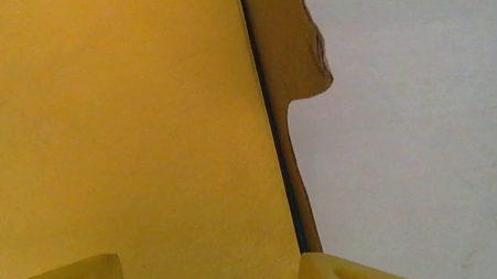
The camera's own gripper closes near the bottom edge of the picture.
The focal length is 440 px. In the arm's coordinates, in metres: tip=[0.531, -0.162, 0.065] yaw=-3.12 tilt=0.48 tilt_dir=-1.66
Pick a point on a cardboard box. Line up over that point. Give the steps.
Cardboard box: pixel (274, 17)
Going straight down, the gripper lands at: (206, 251)
Error right in the picture ≈ 0.014 m
Error up in the picture ≈ 0.056 m
Picture right, in the arm's axes = (cos(yaw), sin(yaw)) = (cos(-3.12), sin(-3.12)) = (-1.000, -0.022)
Picture up, in the arm's axes = (-sin(yaw), cos(yaw)) = (0.022, -1.000)
Move = error right × picture right + error up × picture up = 0.014 × (-1.000, -0.022) + 0.056 × (0.022, -1.000) = (-0.013, -0.056) m
Goal = tip + move = (0.531, -0.162) + (-0.013, -0.056) = (0.518, -0.218) m
Length of the move = √((-0.013)² + (-0.056)²) = 0.057 m
Lined up already (within 0.02 m)? 0.057 ≥ 0.02, so no
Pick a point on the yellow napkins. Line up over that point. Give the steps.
Yellow napkins: pixel (71, 94)
Going straight down, the gripper lands at: (206, 251)
Error right in the picture ≈ -0.034 m
Error up in the picture ≈ 0.042 m
Picture right, in the arm's axes = (cos(yaw), sin(yaw)) = (cos(-3.12), sin(-3.12)) = (-1.000, -0.022)
Picture up, in the arm's axes = (-sin(yaw), cos(yaw)) = (0.022, -1.000)
Move = error right × picture right + error up × picture up = -0.034 × (-1.000, -0.022) + 0.042 × (0.022, -1.000) = (0.035, -0.041) m
Goal = tip + move = (0.531, -0.162) + (0.035, -0.041) = (0.566, -0.203) m
Length of the move = √(0.035² + (-0.041)²) = 0.054 m
Lined up already (within 0.02 m)? 0.054 ≥ 0.02, so no
